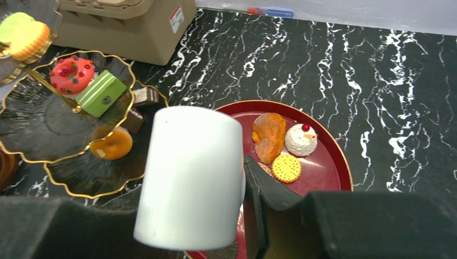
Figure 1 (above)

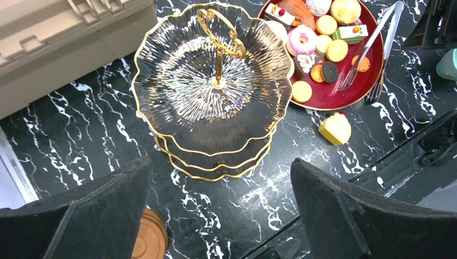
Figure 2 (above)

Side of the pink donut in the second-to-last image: left.
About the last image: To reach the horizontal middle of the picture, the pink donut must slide left.
